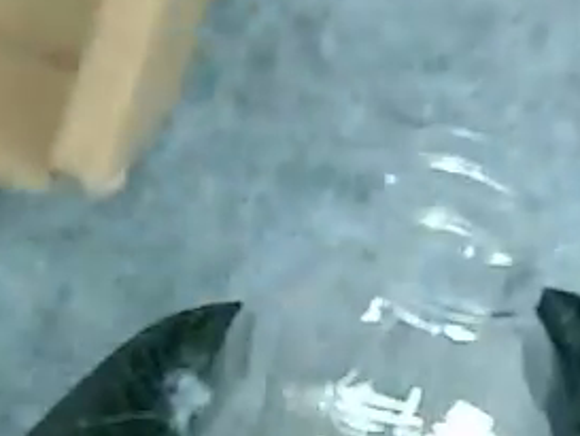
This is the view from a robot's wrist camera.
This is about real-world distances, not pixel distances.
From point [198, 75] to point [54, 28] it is 2.0 cm.
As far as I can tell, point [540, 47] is 13.1 cm from the camera.
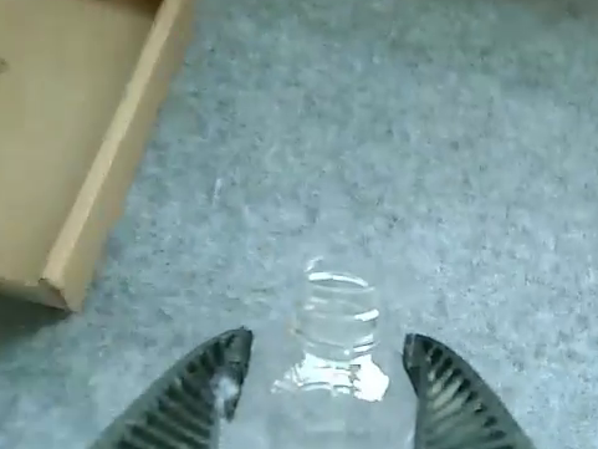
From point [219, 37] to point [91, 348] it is 15.6 cm.
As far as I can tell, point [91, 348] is 21.4 cm from the camera.
